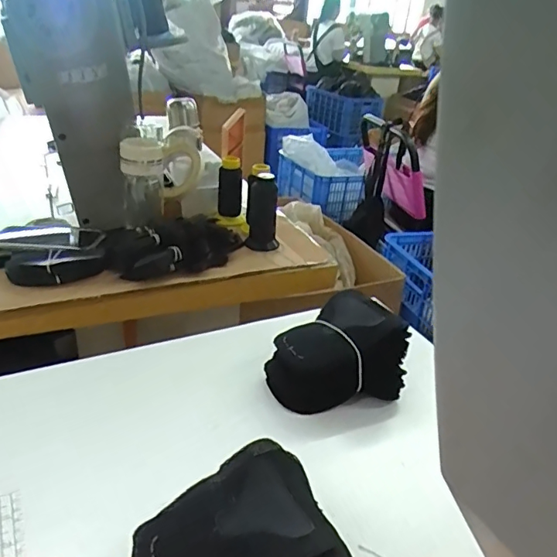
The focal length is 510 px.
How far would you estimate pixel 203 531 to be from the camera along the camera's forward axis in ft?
1.20

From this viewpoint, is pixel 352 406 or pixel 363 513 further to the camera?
pixel 352 406

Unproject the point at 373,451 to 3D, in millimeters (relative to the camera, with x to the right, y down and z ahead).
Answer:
(96, 176, 519)

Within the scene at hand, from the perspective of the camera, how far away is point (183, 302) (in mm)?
771

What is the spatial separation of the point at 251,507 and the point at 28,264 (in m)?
0.51

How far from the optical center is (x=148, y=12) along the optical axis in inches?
30.09

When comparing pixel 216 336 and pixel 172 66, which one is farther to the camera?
pixel 172 66

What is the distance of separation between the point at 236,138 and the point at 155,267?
362mm

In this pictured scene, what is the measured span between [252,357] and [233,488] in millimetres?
235

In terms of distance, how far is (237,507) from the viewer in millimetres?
378

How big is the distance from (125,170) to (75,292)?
7.88 inches

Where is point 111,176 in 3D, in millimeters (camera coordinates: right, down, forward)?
(-300, -183, 918)

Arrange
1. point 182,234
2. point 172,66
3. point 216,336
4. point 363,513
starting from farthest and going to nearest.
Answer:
1. point 172,66
2. point 182,234
3. point 216,336
4. point 363,513

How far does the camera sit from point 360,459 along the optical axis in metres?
0.51

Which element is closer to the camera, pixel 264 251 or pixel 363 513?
pixel 363 513

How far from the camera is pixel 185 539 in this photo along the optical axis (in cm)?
36.5

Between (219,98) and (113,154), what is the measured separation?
2.01 m

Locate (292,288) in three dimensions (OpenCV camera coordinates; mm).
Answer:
(23, 16, 834)

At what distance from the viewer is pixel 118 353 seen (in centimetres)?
60.7

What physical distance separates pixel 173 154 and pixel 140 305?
37.2cm

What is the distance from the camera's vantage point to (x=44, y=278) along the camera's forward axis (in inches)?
28.39

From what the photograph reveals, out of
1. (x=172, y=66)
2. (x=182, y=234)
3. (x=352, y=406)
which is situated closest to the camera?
(x=352, y=406)

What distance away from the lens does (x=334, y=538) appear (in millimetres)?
364
